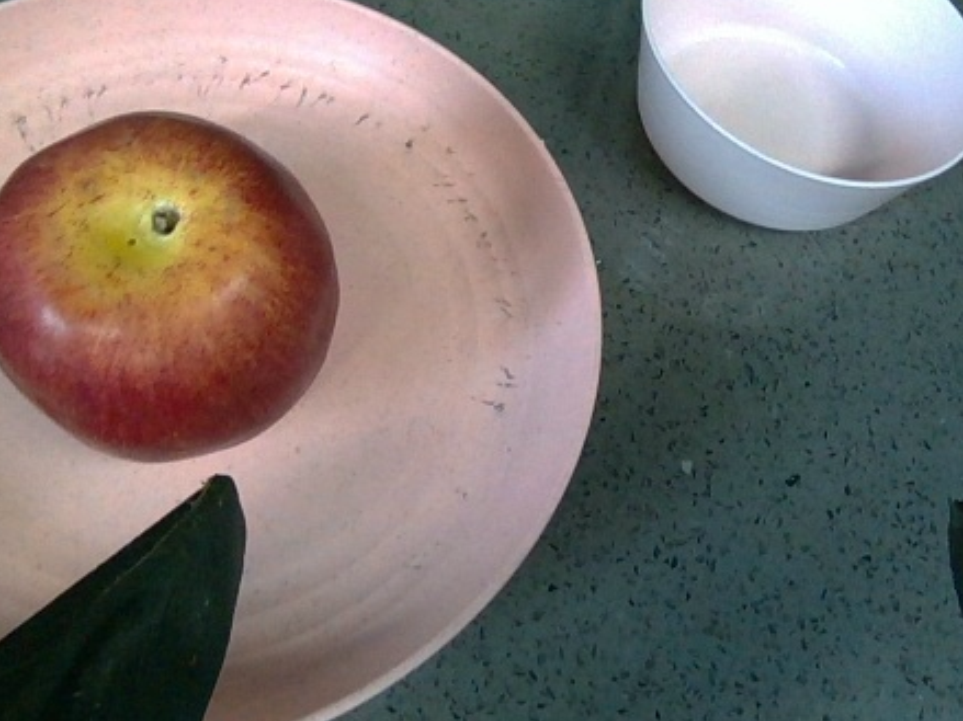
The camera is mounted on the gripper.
Input: Judging from the image, how far is the plate at pixel (411,481) from the apple at pixel (156,290)? Tell me briefly.
Output: ~9.0 centimeters
Input: Ignore everything else; how wide is the apple at pixel (156,290)? Tell me briefly.
Output: Best guess: 7.3 centimeters.
Input: What distance separates the apple at pixel (156,290) from the camera? Answer in a sentence.
Output: It's roughly 17.3 centimeters from the lens.
